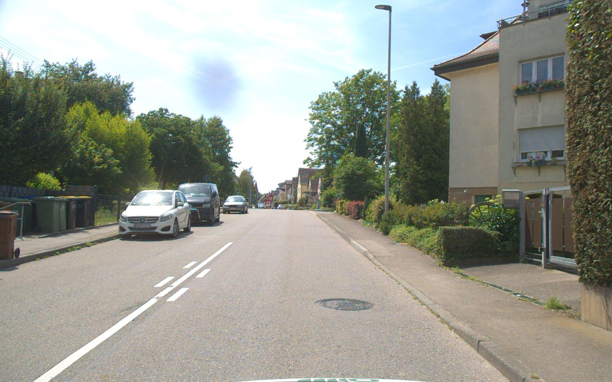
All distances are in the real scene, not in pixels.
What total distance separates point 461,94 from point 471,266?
1815 centimetres

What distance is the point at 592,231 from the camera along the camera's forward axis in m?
5.56

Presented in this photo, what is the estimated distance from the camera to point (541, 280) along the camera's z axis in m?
8.65

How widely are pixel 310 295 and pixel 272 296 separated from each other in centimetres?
56

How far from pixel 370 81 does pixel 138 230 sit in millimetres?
48806

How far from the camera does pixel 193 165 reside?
178 feet

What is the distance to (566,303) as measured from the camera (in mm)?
6635

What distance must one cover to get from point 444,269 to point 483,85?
18201mm

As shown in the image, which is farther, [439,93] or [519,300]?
[439,93]

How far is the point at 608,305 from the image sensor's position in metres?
5.45

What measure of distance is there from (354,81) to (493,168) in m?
38.4

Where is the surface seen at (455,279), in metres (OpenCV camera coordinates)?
(2.59, 1.56, 9.22)

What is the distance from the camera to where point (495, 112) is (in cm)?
2597

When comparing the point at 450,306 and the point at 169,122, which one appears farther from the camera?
the point at 169,122

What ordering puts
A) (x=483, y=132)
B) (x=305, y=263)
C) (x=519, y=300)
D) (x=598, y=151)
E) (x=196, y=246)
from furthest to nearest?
(x=483, y=132)
(x=196, y=246)
(x=305, y=263)
(x=519, y=300)
(x=598, y=151)

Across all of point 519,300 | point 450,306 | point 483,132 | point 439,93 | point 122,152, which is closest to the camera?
point 450,306

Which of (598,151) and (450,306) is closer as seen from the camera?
(598,151)

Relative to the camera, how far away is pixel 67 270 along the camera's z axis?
383 inches

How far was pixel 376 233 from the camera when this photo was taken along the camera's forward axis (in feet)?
61.3

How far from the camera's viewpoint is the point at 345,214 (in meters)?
33.9

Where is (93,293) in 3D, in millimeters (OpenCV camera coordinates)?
(-3159, 1471, 7484)

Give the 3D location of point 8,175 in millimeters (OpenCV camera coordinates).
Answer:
(-10433, -396, 17759)

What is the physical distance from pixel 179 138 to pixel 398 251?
4172cm
